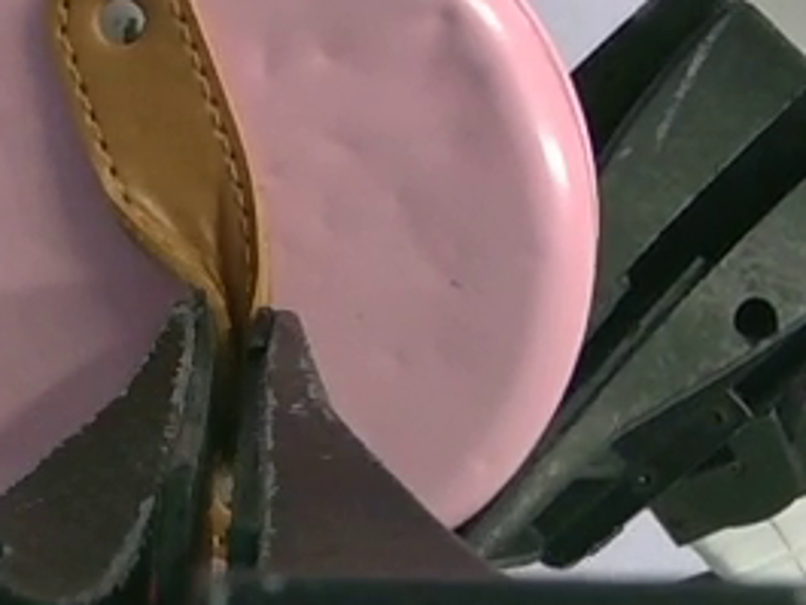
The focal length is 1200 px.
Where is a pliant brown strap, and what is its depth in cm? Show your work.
Location: (129, 47)
Edge pixels: (96, 168), (233, 118)
Size in pixels = √((233 - 96)² + (168 - 118)²) = 146 px
Actual size ≈ 1.8 cm
Distance from the camera = focal length × actual size / size in pixels = 1200 × 1.8 / 146 = 14.8 cm
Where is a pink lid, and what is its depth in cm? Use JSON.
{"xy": [406, 107], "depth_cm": 15.3}
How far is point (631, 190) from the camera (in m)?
0.201
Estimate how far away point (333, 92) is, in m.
0.151
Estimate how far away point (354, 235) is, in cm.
15.5
